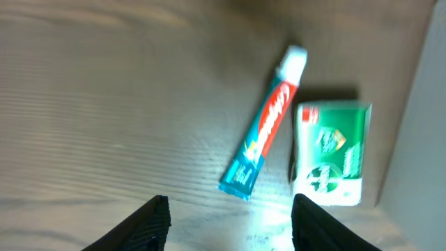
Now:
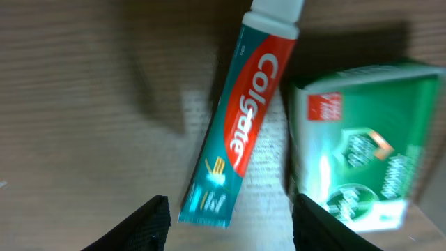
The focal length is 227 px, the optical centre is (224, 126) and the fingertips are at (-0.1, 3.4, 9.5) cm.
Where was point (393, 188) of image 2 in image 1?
[349, 169]
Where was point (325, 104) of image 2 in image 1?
[311, 113]
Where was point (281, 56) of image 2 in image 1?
[290, 90]
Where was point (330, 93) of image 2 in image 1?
[314, 107]
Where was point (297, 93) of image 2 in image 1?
[298, 106]
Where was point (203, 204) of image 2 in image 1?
[236, 176]
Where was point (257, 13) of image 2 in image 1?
[281, 69]
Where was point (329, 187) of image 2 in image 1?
[312, 164]
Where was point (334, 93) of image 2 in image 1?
[316, 107]
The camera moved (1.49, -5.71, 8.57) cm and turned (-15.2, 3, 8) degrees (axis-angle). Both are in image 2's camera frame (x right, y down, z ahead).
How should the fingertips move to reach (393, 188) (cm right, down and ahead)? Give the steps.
Match in image 1: (349, 169)
Lens distortion: small
Corrected for the turn = (349, 169) rotated by (15.2, -3, -8) degrees = (334, 92)
Parallax in y = 92 - 188 = -96 px
Pixels from centre = 92 - 126 = -34 px
Depth = (focal length * move down - pixels from centre * move ahead) / parallax = (227 * (-5.71) - (-34) * 8.57) / (-96) = (-1296.17 - (-291.38)) / (-96) = -1004.79 / (-96) = 10.5 cm
Right of the camera = (x - centre x) * depth / focal length = (393 - 224) * 10.5 / 227 = 7.8 cm
Down from the camera = (y - centre y) * depth / focal length = (188 - 126) * 10.5 / 227 = 2.9 cm
Offset = (right, down, depth) - fingertips = (7.8, 2.9, 10.5) - (-0.1, 3.4, 9.5) = (7.9, -0.5, 1.0) cm
Between the fingers? no
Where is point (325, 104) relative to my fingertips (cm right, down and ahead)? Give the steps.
Match in image 1: (311, 113)
Lens distortion: small
Corrected for the turn = (311, 113) rotated by (15.2, -3, -8) degrees = (295, 39)
Parallax in y = 39 - 104 = -65 px
Pixels from centre = 39 - 126 = -87 px
Depth = (focal length * move down - pixels from centre * move ahead) / parallax = (227 * (-5.71) - (-87) * 8.57) / (-65) = (-1296.17 - (-745.59)) / (-65) = -550.58 / (-65) = 8.5 cm
Right of the camera = (x - centre x) * depth / focal length = (325 - 224) * 8.5 / 227 = 3.8 cm
Down from the camera = (y - centre y) * depth / focal length = (104 - 126) * 8.5 / 227 = -0.8 cm
Offset = (right, down, depth) - fingertips = (3.8, -0.8, 8.5) - (-0.1, 3.4, 9.5) = (3.9, -4.2, -1.0) cm
Between the fingers? no
